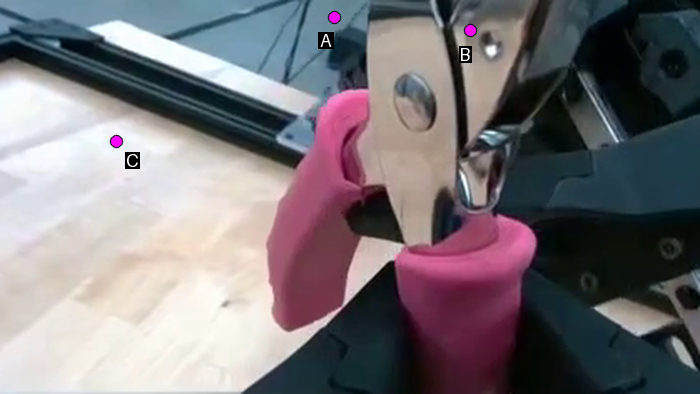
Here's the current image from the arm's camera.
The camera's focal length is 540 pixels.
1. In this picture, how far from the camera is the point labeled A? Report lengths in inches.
154.6
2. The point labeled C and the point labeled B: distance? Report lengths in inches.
18.5
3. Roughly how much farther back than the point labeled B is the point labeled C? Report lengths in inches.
16.4
